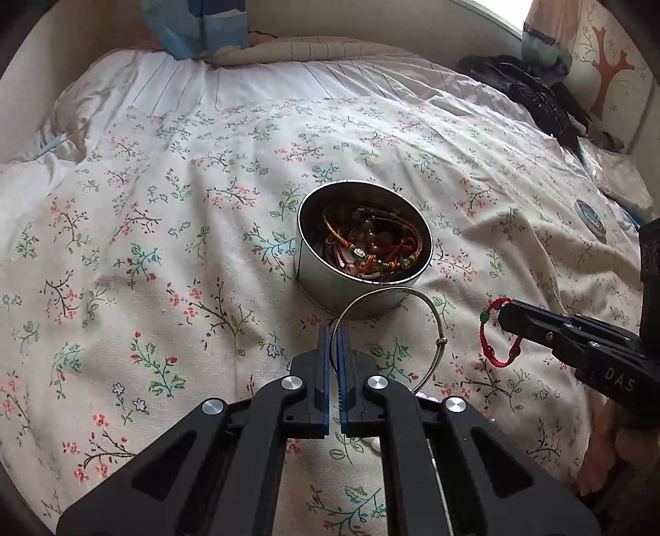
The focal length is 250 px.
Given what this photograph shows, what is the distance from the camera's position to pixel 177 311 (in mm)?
161

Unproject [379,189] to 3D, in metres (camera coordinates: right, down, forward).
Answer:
(0.043, -0.066, 0.201)

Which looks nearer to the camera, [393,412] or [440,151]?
[393,412]

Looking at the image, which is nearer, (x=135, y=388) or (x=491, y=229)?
(x=135, y=388)

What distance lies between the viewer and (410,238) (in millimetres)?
186

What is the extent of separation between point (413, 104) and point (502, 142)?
8.87 inches

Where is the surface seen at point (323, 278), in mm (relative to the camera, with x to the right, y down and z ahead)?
(-3, 6, 158)

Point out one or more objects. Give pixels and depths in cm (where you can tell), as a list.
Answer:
- round metal tin [317, 284]: 16.7 cm
- red cord bracelet [491, 354]
- small round lid [590, 217]
- thin silver bangle [429, 305]
- floral bedspread [164, 247]: 19.3 cm

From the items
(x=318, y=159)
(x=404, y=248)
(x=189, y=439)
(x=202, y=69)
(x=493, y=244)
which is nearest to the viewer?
(x=189, y=439)

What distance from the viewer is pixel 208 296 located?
0.180 metres

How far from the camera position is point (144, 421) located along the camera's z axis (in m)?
0.110

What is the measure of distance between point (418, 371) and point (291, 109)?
0.412m

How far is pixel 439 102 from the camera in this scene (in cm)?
49.4

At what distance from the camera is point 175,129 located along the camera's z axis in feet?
1.010

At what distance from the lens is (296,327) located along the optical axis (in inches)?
6.66

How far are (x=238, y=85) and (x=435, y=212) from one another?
53.3 centimetres

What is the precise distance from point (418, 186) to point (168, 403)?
1.021 feet

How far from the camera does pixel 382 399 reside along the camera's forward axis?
0.235 feet
